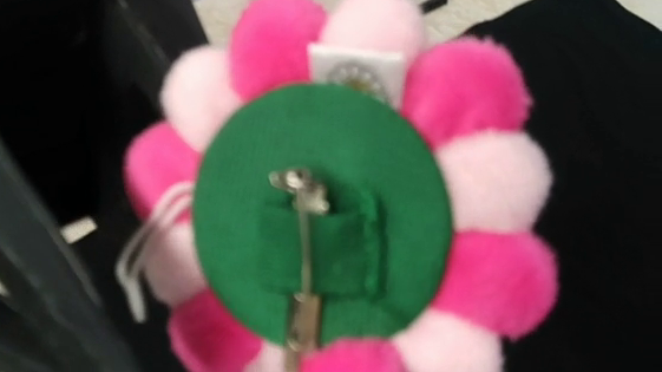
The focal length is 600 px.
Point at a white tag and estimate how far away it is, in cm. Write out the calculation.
Position in the image: (374, 73)
Edges: (310, 70), (404, 81)
Size in the image = √((404 − 310)² + (81 − 70)²) = 95 px
Physical size ≈ 1.3 cm
Distance = focal length × physical size ÷ size in the image = 600 × 1.3 ÷ 95 = 8.2 cm
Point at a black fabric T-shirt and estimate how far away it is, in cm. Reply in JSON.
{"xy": [587, 56], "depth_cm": 45.9}
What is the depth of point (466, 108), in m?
0.078
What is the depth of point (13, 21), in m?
0.106
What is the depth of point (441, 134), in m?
0.079
